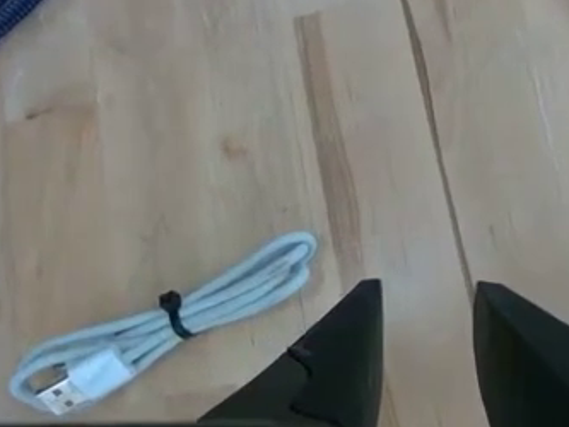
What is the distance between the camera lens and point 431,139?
0.198m

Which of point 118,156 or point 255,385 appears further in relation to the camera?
point 118,156

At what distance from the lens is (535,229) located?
0.181m

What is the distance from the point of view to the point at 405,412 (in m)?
0.185

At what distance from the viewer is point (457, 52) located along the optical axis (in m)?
0.201

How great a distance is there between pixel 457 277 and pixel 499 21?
9.7 centimetres

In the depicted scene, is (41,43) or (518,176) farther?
(41,43)

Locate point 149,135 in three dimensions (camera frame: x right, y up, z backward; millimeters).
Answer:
(-52, 31, -236)

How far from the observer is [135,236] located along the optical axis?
229 millimetres

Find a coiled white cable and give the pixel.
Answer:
(166, 327)

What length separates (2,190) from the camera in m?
0.253

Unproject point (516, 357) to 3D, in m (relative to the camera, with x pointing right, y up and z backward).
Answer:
(0.034, -0.021, -0.077)

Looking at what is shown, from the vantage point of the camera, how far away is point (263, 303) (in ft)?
0.626

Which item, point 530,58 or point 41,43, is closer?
point 530,58

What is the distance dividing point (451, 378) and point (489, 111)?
0.095 metres

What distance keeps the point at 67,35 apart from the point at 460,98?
0.170 m

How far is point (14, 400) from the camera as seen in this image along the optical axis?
233mm

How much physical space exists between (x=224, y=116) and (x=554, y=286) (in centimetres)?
13.9
